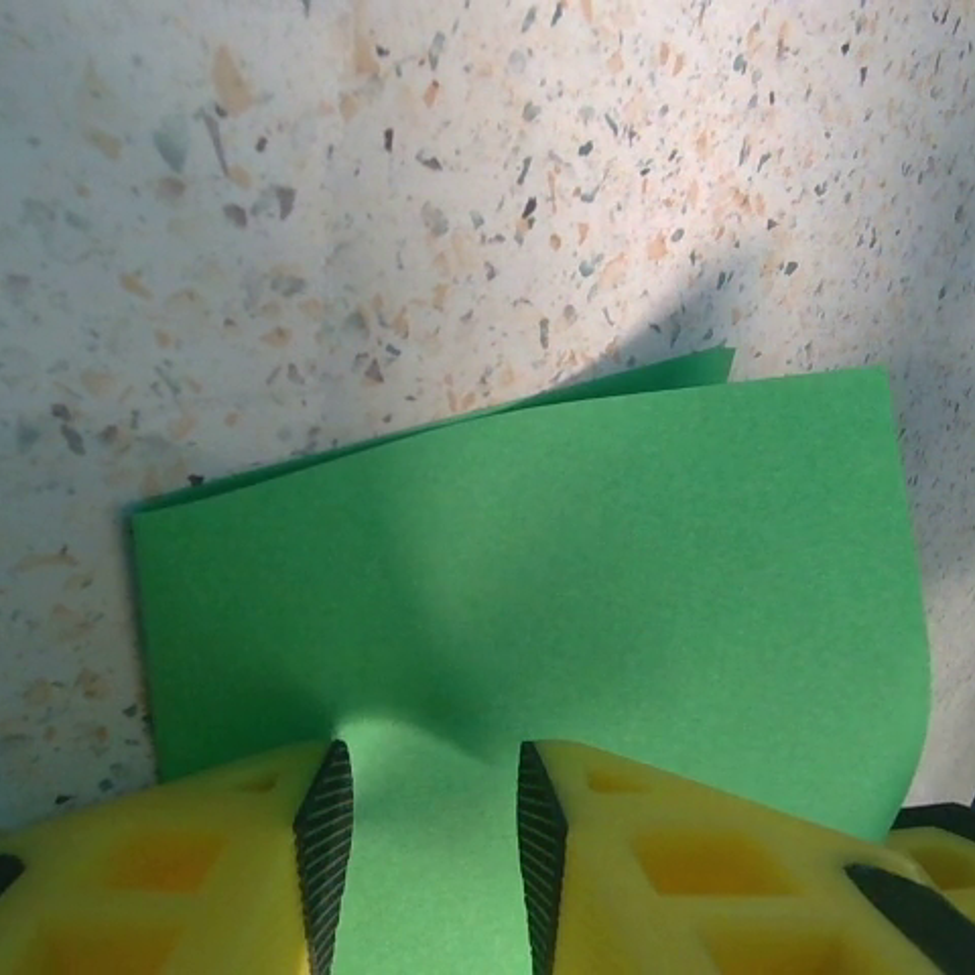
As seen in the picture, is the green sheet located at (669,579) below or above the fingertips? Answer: The green sheet located at (669,579) appears above the fingertips in the picture.
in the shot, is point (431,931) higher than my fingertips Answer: No.
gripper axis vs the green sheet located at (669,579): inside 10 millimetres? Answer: No
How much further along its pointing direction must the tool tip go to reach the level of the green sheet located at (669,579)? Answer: Estimated 0.029 metres.
